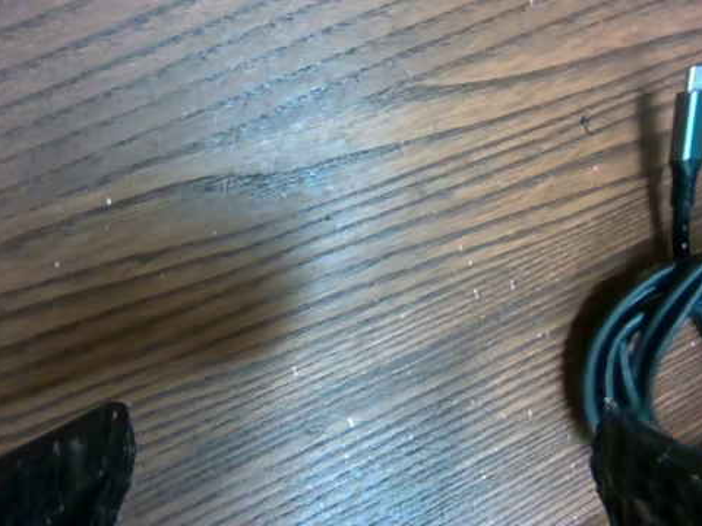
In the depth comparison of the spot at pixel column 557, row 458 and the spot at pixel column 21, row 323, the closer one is the spot at pixel column 21, row 323.
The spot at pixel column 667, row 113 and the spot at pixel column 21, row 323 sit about 8.1 inches from each other.
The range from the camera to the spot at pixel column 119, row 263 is 4.8 inches.
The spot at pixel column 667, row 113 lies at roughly 6.3 inches from the camera.
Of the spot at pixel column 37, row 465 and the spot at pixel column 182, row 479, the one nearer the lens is the spot at pixel column 37, row 465.
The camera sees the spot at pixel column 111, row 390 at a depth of 4.8 inches.
